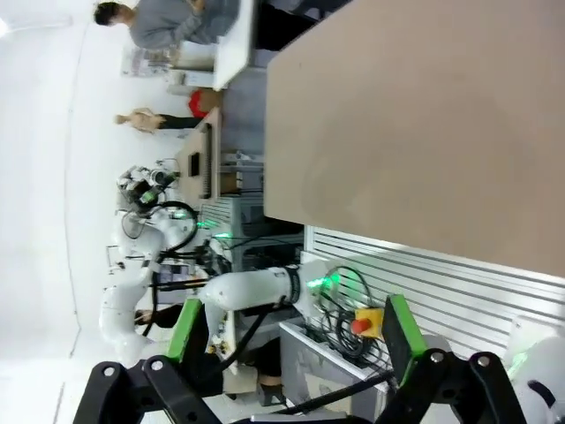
(1) Which one's nearer, the spot at (431, 174) or the spot at (76, 214)?
Solution: spot at (431, 174)
(2) Please report the distance between the lens and the spot at (164, 127). [cm] Number only.
Solution: 437.2
(3) For this photo, is the spot at (342, 199) or the spot at (462, 319) closer to the camera?
Solution: spot at (462, 319)
(4) Which one's nearer, the spot at (326, 226) or the spot at (71, 372)?
Solution: spot at (326, 226)
